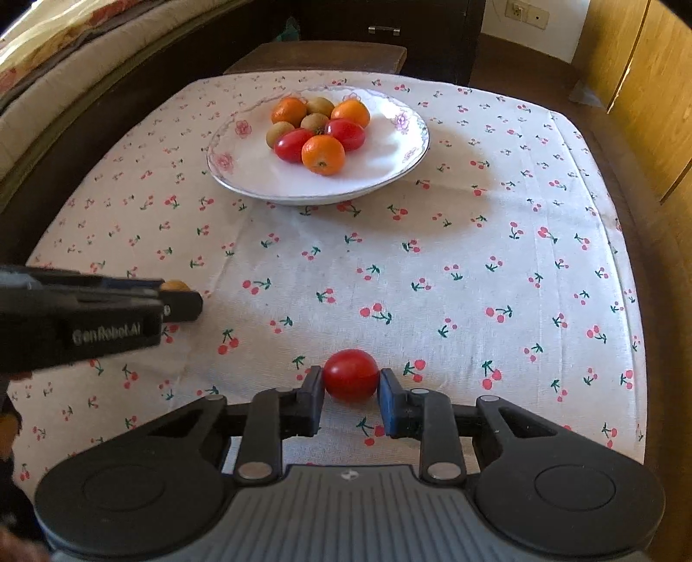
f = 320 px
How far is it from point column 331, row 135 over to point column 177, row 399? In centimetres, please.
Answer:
23.0 centimetres.
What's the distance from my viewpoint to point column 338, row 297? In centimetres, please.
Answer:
20.2 centimetres.
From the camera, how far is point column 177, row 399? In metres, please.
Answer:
0.170 metres.
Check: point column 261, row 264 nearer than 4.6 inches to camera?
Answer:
No.
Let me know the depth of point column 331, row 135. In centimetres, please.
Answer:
24.4 centimetres.
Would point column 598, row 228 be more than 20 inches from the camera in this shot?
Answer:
No.
